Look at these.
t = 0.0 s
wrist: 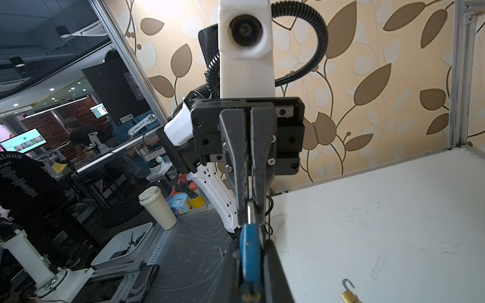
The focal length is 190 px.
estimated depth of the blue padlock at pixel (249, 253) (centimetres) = 8.5
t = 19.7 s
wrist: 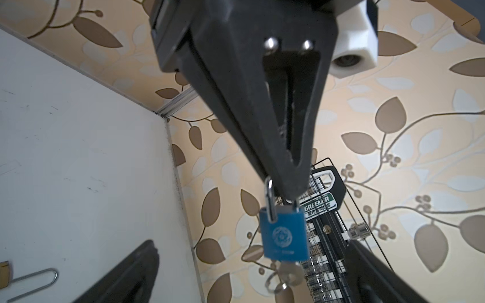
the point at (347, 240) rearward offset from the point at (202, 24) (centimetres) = 28.9
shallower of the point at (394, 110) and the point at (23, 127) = point at (23, 127)
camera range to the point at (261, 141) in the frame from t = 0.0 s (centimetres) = 13.7
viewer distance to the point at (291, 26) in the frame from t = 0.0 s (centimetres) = 59.6
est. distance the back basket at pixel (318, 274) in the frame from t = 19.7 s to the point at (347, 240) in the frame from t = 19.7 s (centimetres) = 7.7
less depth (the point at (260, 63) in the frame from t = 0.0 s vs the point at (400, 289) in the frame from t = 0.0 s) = point at (260, 63) in the frame from t = 0.0 s
